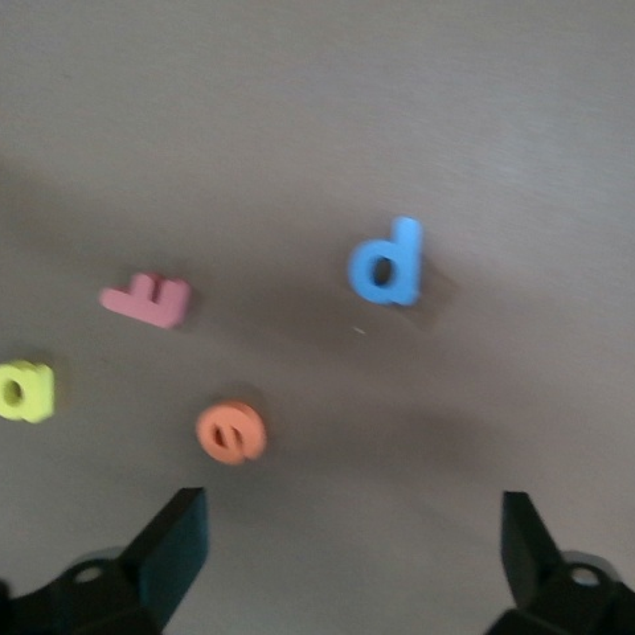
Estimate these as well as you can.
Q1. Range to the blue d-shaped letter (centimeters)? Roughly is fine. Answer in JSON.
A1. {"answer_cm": 20}

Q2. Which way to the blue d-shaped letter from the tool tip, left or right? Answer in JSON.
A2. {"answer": "right"}

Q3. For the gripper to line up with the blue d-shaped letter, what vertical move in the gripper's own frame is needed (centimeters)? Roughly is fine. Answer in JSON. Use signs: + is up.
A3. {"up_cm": 8}

